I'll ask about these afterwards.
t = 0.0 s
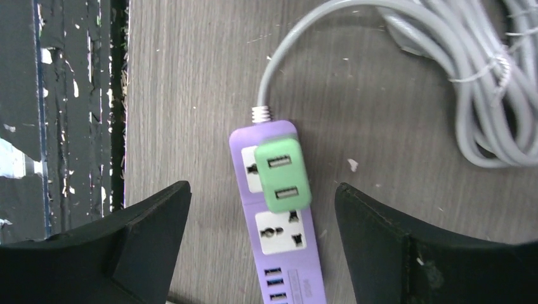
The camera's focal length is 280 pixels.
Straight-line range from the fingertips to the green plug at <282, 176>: 1.4 cm.
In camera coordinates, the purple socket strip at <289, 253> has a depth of 20.5 cm.
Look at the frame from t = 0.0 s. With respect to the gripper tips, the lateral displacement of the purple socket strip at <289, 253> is 2.0 cm to the right.
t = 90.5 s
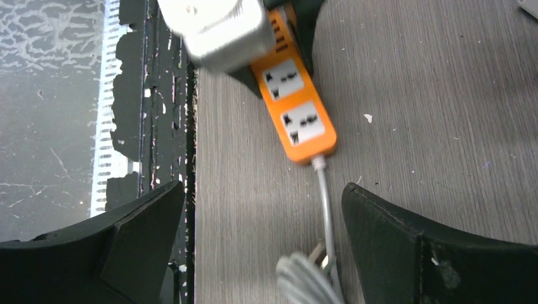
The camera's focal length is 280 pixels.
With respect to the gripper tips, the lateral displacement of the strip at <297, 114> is 3.3 cm to the right.
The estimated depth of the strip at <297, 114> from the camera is 25.7 cm.
